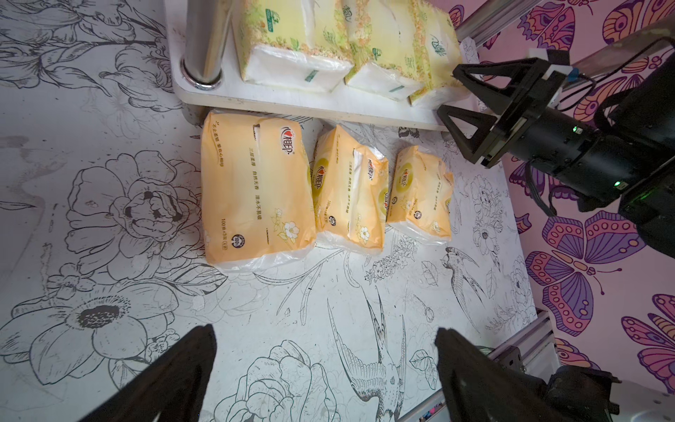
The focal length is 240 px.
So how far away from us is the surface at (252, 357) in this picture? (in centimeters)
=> ~22.7 cm.
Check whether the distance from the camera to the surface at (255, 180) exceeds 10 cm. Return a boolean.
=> True
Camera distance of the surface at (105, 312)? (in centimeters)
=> ~18.1 cm.
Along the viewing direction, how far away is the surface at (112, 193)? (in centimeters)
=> ~19.6 cm.
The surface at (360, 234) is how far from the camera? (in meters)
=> ~0.273 m.
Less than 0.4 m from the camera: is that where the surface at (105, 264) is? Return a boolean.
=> True
